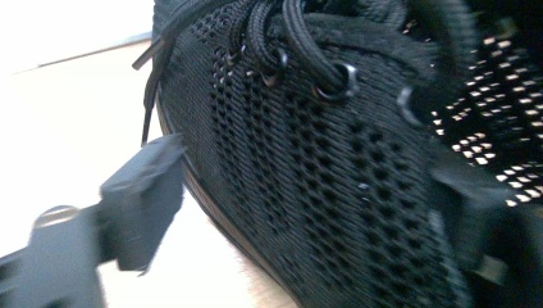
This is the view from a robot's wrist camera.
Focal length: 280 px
> Which sits closer to the camera, the surface at (40,19) or the surface at (8,154), in this frame? Use a full sentence.
Of the two, the surface at (40,19) and the surface at (8,154), the one nearest the camera is the surface at (8,154).
> how far between the surface at (8,154) and the surface at (74,202)
Use cm. Round it. Use a full sentence.
distance from the surface at (8,154) to the surface at (74,202) is roughly 4cm
> For this image, determine the depth of the surface at (74,202). Use cm. Round it. Use a full sentence.
The range from the camera to the surface at (74,202) is 13cm.
> Guess how far the surface at (122,89) is from the lens. Use cm. Round it. Use a full sentence.
Relative to the camera, the surface at (122,89) sits at a depth of 16cm.
> Need depth of the surface at (77,172) from the camera. Use cm. Round it. Use a full sentence.
From the lens, the surface at (77,172) is about 13cm away.
